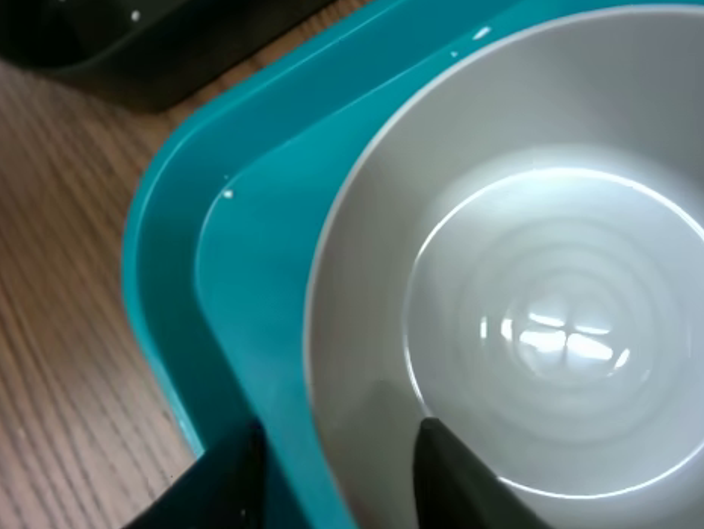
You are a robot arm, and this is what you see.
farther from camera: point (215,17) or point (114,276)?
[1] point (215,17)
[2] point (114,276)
2
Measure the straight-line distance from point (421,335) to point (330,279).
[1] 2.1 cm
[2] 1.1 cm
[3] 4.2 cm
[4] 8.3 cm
3
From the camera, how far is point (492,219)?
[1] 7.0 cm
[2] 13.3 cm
2
